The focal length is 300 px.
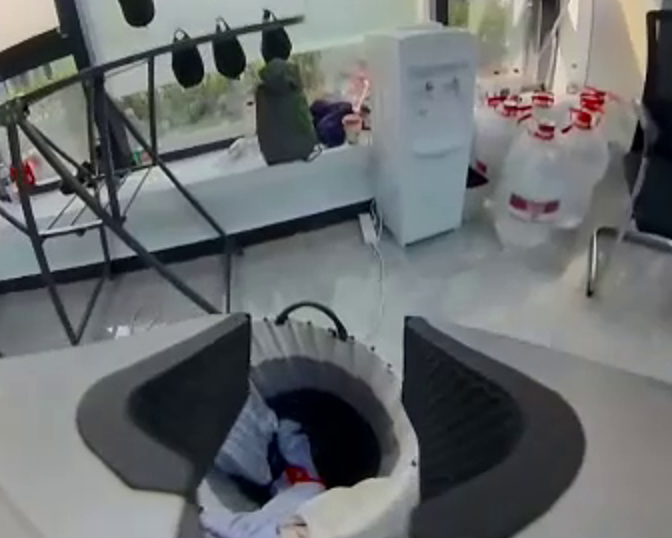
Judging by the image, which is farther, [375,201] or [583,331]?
[375,201]

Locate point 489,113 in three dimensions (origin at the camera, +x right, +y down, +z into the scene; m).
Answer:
(0.708, -0.662, 1.154)

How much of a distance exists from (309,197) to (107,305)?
1022 mm

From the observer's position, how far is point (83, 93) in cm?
98.6

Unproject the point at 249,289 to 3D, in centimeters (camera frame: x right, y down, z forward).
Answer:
(-34.5, 8.8, 121.5)

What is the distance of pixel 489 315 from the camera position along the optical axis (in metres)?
1.005

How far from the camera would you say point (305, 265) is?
128.0 cm

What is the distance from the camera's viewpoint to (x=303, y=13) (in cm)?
100.6

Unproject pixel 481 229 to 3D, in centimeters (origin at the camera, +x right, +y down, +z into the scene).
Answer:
(65.1, -15.4, 129.4)

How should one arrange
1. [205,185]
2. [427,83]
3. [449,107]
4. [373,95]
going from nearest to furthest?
[427,83] → [449,107] → [373,95] → [205,185]

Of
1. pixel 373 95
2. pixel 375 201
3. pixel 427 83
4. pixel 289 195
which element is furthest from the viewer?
pixel 375 201

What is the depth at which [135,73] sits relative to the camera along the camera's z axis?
3.253 feet

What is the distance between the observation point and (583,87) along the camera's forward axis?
1281 mm

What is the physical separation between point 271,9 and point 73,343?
1.565 m

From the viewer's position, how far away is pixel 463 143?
98.4 centimetres

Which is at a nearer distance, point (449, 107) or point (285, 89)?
point (449, 107)

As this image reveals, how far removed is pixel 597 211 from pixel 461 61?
3.575ft

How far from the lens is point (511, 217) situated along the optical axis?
3.660 feet

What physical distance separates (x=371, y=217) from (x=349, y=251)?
0.214 metres

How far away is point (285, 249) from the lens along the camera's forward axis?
1359mm

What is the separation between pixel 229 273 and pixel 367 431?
742 mm

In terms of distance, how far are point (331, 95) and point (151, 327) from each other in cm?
135.9

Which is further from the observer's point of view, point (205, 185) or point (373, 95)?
point (205, 185)
